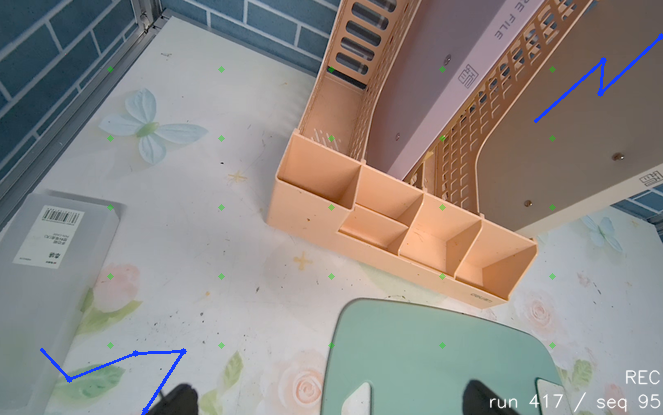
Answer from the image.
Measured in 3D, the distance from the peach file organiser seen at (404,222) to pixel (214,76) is 14.1 in.
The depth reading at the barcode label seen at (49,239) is 9.8 in.
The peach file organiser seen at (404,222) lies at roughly 13.3 in from the camera.
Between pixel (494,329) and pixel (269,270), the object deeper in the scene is pixel (494,329).
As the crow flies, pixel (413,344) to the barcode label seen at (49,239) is 15.4 in.
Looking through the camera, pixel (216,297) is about 11.4 in away.
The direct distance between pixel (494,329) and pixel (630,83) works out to 11.8 in.
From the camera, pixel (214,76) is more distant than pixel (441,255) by 2.9 in.
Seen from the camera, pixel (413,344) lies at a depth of 13.0 in.
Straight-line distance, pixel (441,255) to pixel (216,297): 11.3 in.
